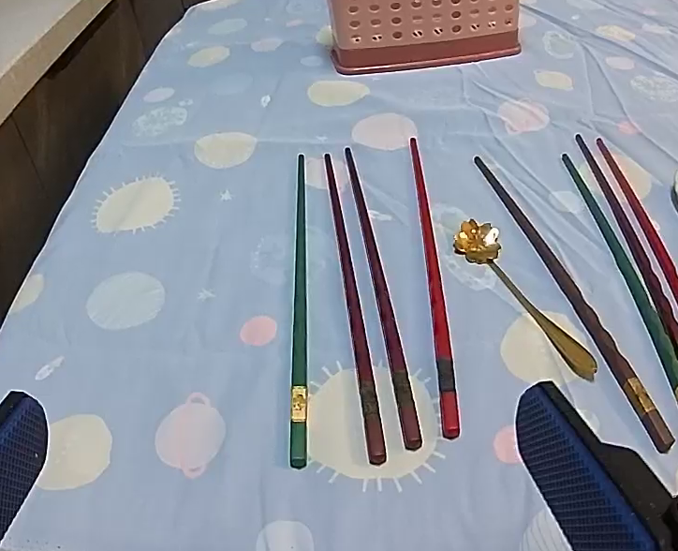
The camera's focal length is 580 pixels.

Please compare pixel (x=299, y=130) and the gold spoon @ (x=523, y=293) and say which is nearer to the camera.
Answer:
gold spoon @ (x=523, y=293)
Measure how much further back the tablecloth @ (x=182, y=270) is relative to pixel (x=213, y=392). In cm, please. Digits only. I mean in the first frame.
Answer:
6.5
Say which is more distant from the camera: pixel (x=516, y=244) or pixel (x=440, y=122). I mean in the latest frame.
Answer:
pixel (x=440, y=122)
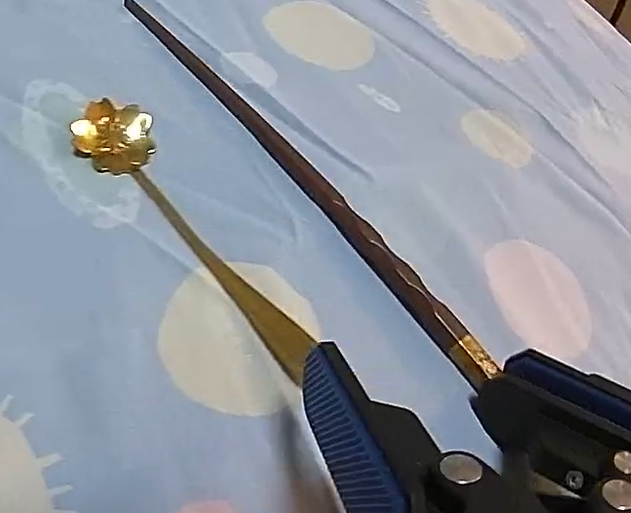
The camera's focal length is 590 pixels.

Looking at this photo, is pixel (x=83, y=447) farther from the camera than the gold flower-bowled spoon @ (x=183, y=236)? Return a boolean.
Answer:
false
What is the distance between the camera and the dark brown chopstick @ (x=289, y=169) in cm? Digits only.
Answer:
20.1
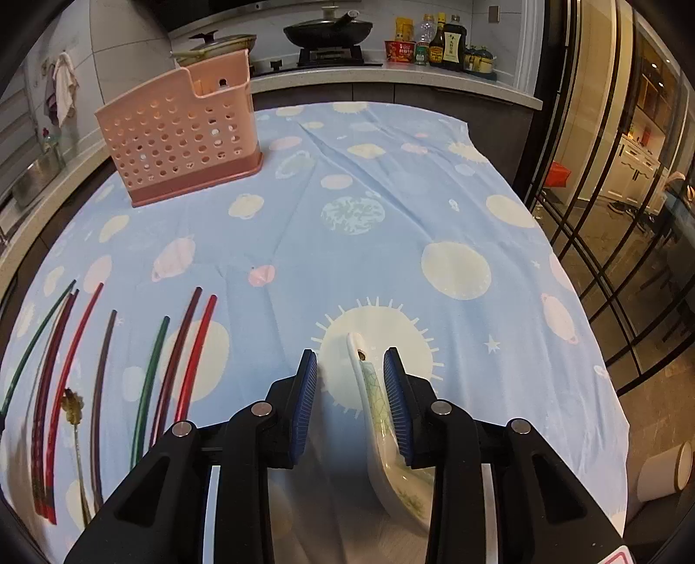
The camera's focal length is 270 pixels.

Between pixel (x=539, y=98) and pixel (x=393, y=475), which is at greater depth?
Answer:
pixel (x=539, y=98)
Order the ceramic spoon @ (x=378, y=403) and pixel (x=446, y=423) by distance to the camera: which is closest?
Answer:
pixel (x=446, y=423)
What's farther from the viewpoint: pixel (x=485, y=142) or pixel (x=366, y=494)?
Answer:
pixel (x=485, y=142)
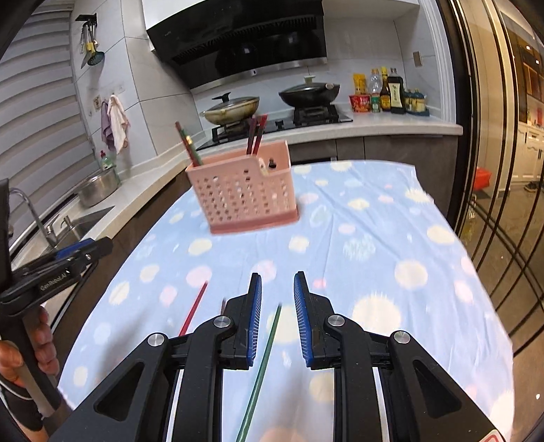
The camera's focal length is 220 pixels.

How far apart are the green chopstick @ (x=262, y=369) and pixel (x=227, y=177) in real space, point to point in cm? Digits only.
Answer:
30.0
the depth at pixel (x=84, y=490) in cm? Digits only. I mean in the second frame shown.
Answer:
12.2
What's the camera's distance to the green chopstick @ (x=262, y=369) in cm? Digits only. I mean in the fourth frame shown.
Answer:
19.6
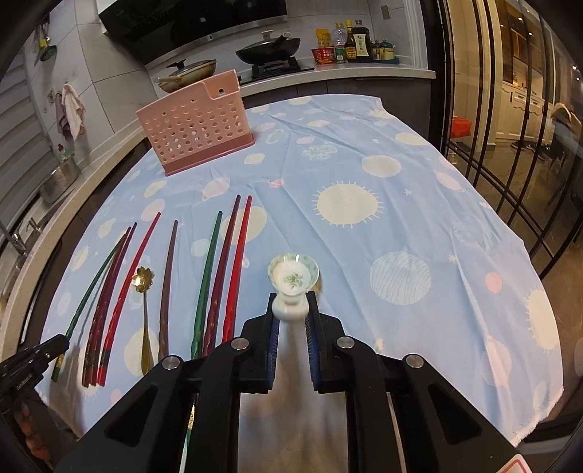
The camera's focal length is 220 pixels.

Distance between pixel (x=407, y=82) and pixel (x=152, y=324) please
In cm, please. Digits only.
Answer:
112.8
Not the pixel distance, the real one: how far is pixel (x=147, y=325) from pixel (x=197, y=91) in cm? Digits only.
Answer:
33.7
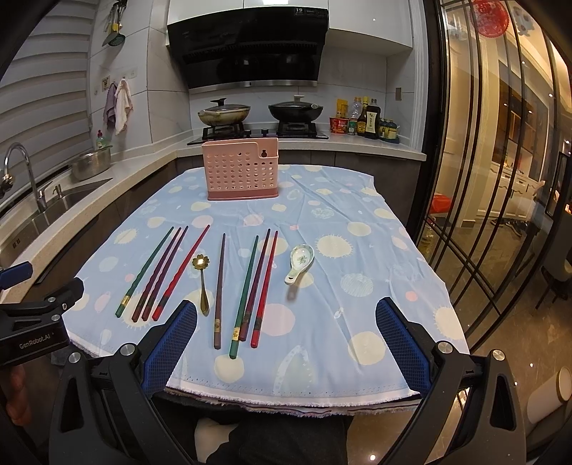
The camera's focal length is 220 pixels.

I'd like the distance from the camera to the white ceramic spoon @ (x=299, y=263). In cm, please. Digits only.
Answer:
34.6
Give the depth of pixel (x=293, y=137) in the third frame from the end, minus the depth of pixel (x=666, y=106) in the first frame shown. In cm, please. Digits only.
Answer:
40.1
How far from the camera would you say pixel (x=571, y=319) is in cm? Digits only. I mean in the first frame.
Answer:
28.2
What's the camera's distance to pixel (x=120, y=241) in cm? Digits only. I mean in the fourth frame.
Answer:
55.4
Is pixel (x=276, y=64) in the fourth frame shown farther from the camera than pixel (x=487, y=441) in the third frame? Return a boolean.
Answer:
true
